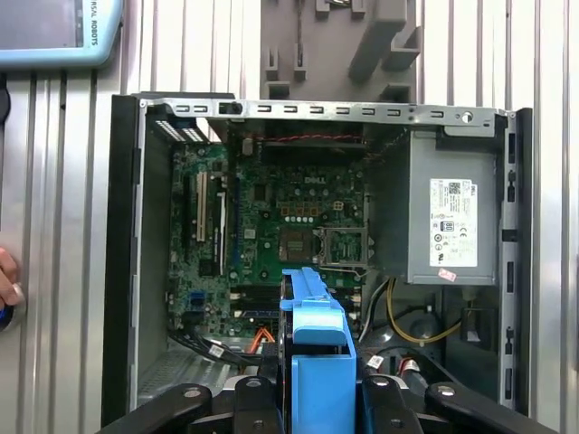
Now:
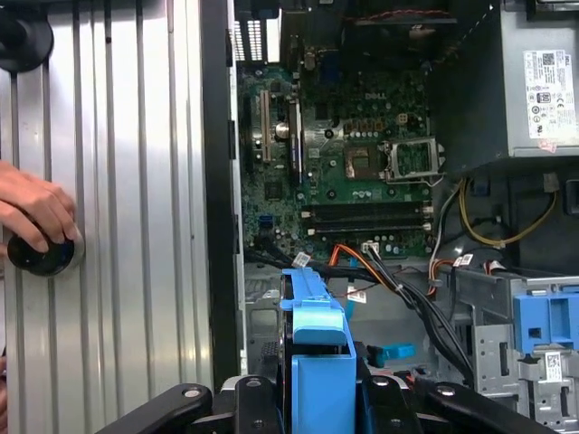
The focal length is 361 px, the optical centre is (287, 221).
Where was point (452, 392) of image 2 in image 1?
on the gripper
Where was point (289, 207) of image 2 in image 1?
[221, 285]
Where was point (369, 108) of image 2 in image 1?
[307, 192]
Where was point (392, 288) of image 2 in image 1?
hidden
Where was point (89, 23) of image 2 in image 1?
[45, 91]
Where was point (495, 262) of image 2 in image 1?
[411, 362]
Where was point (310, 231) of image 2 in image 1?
[237, 313]
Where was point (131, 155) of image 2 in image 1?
[77, 220]
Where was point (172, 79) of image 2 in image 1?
hidden
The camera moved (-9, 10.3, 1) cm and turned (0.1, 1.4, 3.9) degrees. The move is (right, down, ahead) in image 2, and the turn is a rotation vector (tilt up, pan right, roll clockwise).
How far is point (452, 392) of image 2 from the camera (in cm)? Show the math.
Same point in image 1: it moves with the camera, so can't triangulate
Depth ≈ 10.6 cm
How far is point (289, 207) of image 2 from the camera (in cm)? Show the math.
Same point in image 1: (221, 285)
Lens distortion: small
Corrected for the turn = (221, 285) rotated by (-0.1, -1.4, -3.9) degrees = (216, 291)
Shift in y = 291 - 207 = 84 px
Pixels from centre = 291 - 221 = 70 px
Depth = (focal length * move down - pixels from centre * move ahead) / shift = (361 * 10.3 - 70 * 1) / 84 = (3718.3 - 70) / 84 = 3648.3 / 84 = 43.4 cm
